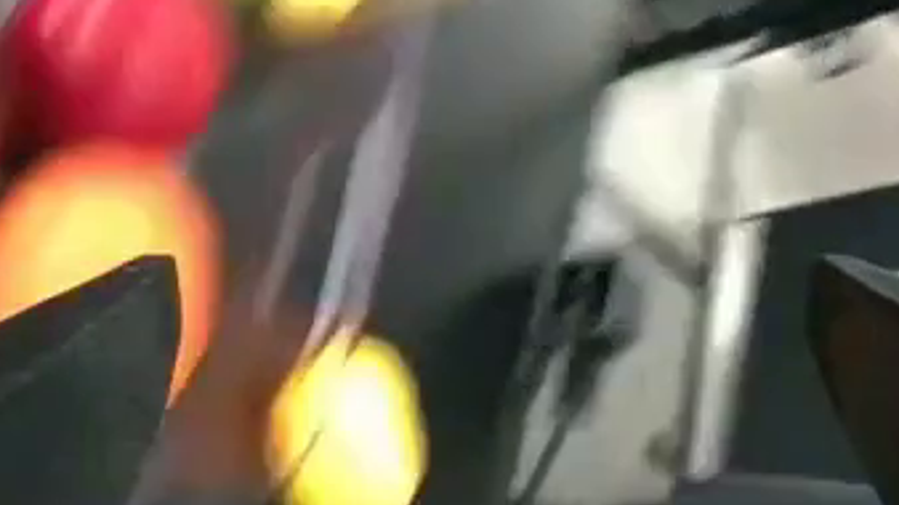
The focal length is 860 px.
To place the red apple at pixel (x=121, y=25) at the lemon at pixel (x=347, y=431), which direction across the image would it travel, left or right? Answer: Right.
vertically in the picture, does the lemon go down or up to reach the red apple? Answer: Up.
